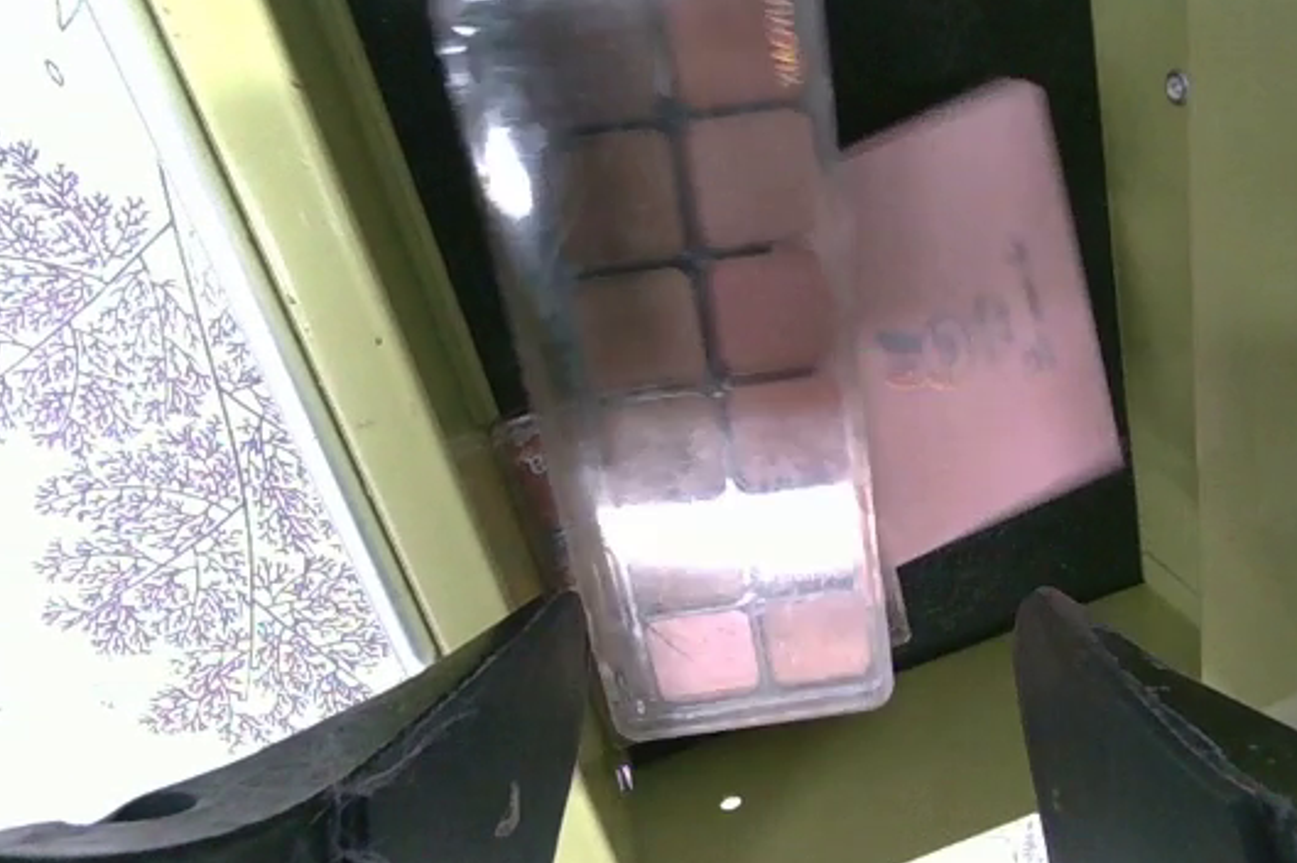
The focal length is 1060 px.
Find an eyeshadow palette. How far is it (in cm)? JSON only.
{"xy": [638, 72], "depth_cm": 14.8}
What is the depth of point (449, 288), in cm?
17.5
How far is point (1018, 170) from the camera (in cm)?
18.7
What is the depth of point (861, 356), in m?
0.182
